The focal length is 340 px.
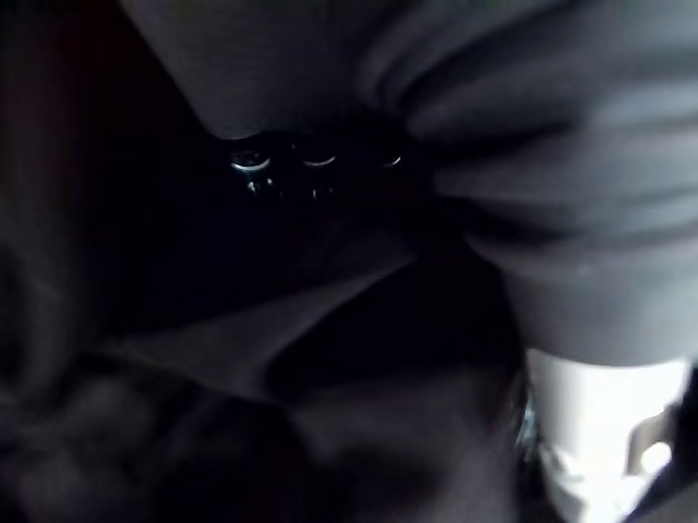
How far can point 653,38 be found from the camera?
4.5 cm

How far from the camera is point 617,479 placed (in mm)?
84

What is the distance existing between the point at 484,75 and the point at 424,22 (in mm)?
13

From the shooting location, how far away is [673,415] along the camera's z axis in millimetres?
98

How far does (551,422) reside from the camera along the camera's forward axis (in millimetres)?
86

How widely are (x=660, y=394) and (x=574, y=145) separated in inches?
2.53

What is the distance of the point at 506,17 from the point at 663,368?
0.269 ft

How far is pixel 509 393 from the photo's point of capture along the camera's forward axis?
93 mm

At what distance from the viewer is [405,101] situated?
69mm

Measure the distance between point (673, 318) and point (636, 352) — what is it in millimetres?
10

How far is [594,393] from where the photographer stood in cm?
7.5

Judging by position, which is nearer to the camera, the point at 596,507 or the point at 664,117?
the point at 664,117

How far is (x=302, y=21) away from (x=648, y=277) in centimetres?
9.8

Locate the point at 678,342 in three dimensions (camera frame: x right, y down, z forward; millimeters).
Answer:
(72, 14, 77)

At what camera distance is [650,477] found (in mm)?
97

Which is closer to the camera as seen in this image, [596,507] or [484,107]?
[484,107]

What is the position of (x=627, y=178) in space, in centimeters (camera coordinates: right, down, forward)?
(5.5, -2.1, 6.9)

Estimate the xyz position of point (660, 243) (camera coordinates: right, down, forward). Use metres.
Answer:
(0.060, -0.007, 0.067)

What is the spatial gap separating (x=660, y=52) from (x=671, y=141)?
29mm

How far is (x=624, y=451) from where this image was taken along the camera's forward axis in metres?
0.08
